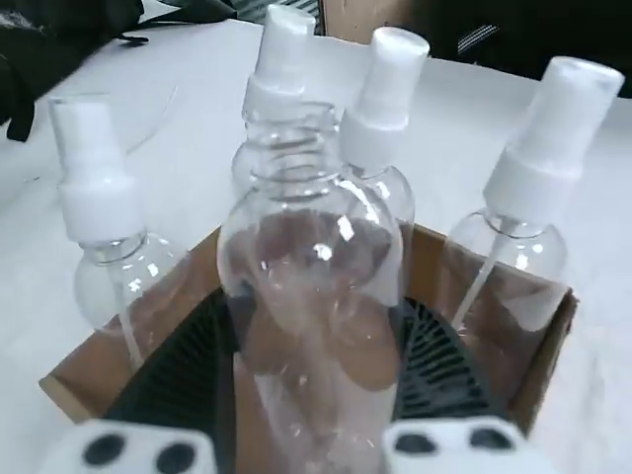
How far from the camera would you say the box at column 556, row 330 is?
171 millimetres.
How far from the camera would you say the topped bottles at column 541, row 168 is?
117 millimetres.
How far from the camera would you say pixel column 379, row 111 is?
135 millimetres.
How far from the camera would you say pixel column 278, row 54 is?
158 millimetres.
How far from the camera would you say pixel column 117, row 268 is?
142 millimetres.
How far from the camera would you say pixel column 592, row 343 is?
222 millimetres.
